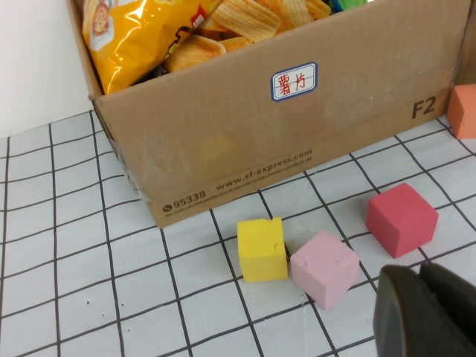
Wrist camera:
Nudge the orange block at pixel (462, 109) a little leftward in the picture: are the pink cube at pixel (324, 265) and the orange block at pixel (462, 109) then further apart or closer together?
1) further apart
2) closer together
2
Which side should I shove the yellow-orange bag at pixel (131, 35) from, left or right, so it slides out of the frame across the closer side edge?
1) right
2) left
1
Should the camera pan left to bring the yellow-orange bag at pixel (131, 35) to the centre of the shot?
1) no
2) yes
2
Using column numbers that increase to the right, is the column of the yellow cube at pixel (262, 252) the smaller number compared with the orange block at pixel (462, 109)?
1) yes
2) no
1
